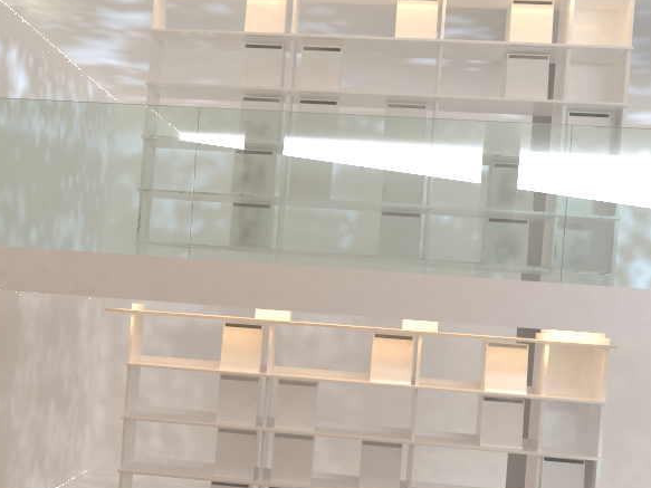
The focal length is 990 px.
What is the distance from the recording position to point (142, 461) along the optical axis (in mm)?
6290

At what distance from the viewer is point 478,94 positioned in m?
9.20

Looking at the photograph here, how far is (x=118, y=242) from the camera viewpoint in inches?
195

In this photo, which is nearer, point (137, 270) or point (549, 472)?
point (137, 270)

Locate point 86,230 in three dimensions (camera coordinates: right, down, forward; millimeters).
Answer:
(-1215, -70, 4974)

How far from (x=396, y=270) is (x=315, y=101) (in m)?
1.70

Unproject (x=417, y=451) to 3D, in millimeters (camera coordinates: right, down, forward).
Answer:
(922, 2097, 9999)

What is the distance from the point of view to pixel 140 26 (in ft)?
24.7

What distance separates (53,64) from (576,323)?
5.27 m

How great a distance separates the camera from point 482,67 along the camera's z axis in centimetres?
824

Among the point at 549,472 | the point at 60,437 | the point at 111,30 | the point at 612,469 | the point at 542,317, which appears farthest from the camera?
the point at 612,469

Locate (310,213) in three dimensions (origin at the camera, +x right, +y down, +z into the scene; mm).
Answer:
(-74, -148, 4938)

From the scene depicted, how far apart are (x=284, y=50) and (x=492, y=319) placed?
95.3 inches

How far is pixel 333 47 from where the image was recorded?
619 cm

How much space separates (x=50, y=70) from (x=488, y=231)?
15.5 feet

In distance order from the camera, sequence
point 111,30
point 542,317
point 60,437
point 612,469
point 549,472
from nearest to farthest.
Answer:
1. point 542,317
2. point 549,472
3. point 111,30
4. point 60,437
5. point 612,469

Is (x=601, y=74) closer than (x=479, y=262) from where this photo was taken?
No

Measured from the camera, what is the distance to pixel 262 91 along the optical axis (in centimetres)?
609

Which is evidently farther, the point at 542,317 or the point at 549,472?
the point at 549,472

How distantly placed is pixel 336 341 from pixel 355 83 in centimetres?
266

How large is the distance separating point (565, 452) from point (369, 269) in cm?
195

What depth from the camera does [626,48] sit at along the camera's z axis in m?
5.99

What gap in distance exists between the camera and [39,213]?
4.99 metres
